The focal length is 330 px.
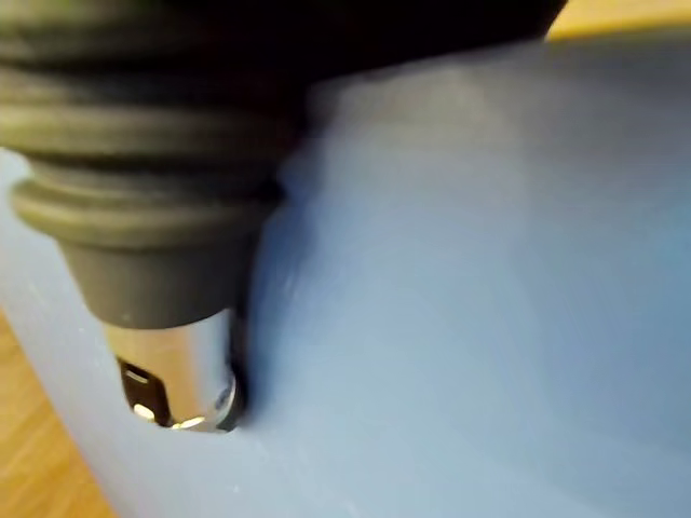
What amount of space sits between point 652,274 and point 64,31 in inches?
4.67

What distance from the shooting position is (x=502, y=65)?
0.060m

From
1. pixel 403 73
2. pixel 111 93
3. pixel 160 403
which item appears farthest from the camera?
pixel 160 403

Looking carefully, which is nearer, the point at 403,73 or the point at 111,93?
the point at 111,93

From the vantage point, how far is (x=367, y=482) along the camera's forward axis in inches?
5.54

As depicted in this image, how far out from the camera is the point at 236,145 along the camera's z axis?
0.063m

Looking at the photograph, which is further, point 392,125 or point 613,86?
point 392,125

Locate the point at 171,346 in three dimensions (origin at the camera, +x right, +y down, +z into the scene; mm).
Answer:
(-45, 20, 87)

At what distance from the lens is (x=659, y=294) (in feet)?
0.227

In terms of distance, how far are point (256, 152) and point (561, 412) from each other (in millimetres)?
105

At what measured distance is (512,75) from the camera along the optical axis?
67mm

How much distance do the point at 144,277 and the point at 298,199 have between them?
0.049 m

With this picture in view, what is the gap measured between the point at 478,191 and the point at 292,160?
50 millimetres

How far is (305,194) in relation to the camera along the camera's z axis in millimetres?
100

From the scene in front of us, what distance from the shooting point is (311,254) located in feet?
0.359

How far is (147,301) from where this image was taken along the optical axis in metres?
0.077

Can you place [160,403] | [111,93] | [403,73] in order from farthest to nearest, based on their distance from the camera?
[160,403], [403,73], [111,93]

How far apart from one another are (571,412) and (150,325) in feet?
0.377

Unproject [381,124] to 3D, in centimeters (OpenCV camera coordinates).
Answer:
(1.2, -3.8, 8.3)

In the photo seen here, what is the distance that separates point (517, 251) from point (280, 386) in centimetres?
11.0

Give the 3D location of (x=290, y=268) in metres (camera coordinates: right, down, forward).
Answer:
(-0.016, -0.001, 0.116)

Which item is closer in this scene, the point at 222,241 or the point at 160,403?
the point at 222,241

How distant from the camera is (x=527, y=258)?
0.080 m
